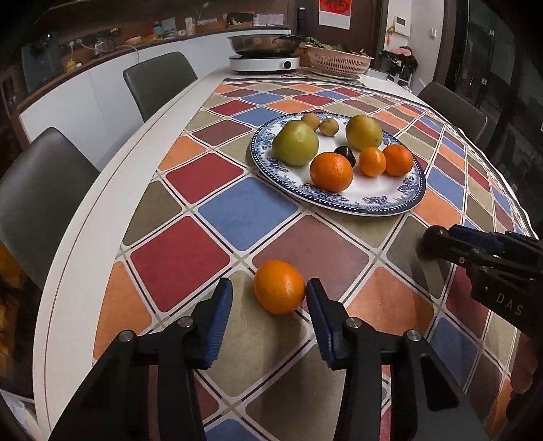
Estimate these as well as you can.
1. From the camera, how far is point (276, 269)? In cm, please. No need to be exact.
12 cm
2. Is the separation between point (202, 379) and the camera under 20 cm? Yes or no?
yes
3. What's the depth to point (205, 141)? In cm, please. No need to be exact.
26 cm
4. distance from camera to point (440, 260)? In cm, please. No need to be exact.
15 cm
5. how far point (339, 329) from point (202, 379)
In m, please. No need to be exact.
0.09 m
